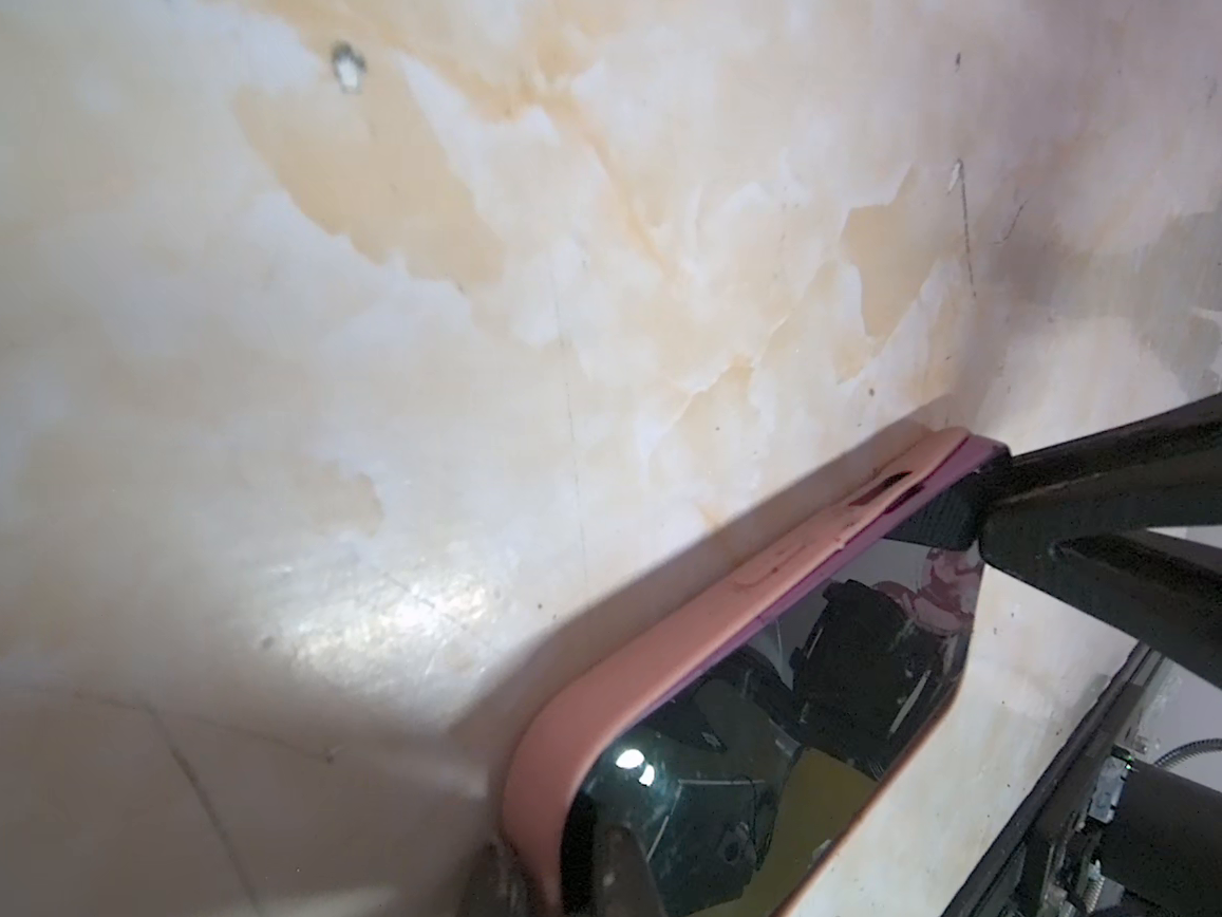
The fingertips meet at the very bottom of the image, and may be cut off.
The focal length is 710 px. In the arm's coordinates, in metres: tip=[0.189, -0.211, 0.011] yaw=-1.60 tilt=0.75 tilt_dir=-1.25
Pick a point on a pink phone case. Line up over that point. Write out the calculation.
Pink phone case: pixel (631, 697)
Where the gripper would land: (506, 856)
Gap right in the picture ≈ 0.013 m
Gap up in the picture ≈ 0.022 m
Picture right, in the arm's axes = (cos(yaw), sin(yaw)) = (cos(-1.60), sin(-1.60)) = (-0.029, -1.000)
Picture up, in the arm's axes = (-sin(yaw), cos(yaw)) = (1.000, -0.029)
Move = gap right * picture right + gap up * picture up = 0.013 * (-0.029, -1.000) + 0.022 * (1.000, -0.029) = (0.022, -0.014) m
Target = tip + move = (0.189, -0.211) + (0.022, -0.014) = (0.211, -0.225) m
Length of the move = sqrt(0.022^2 + (-0.014)^2) = 0.026 m
Lined up before moving (within 0.02 m)? 0.026 >= 0.02, so no
